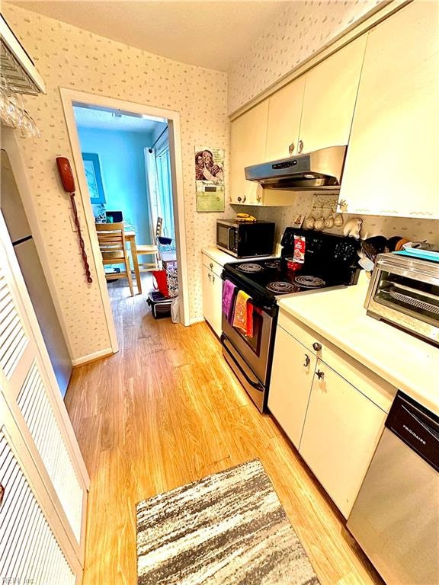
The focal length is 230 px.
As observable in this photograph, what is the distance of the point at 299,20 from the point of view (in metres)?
1.27

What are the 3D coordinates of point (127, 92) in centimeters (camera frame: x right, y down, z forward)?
(-72, -157, 178)

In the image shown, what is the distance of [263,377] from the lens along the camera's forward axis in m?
1.49

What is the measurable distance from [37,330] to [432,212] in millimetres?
1569

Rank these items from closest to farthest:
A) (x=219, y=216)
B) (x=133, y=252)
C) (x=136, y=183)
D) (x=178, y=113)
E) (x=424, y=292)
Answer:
(x=424, y=292) < (x=178, y=113) < (x=219, y=216) < (x=133, y=252) < (x=136, y=183)

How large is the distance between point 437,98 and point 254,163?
127 cm

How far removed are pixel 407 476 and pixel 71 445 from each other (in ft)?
4.33

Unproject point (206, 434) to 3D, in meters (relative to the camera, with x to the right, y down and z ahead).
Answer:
(-0.09, 0.94, 1.50)

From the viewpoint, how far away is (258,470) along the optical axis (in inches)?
51.3

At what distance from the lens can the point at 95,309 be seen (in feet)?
6.88

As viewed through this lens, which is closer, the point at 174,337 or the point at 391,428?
the point at 391,428

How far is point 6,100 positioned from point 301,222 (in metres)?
1.82

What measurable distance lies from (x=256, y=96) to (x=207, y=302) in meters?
1.83

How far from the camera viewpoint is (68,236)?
6.01 feet

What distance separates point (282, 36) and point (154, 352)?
2579mm

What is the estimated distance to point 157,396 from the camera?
5.86ft

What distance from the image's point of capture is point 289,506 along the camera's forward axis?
1.15 meters

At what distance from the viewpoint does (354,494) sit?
0.94 m

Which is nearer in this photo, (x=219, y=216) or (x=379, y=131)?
(x=379, y=131)

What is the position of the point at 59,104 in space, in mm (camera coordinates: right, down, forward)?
(-1116, -1313, 1590)

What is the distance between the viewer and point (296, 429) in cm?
127

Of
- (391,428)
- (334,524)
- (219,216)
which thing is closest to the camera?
(391,428)

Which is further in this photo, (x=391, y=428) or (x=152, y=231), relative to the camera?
(x=152, y=231)
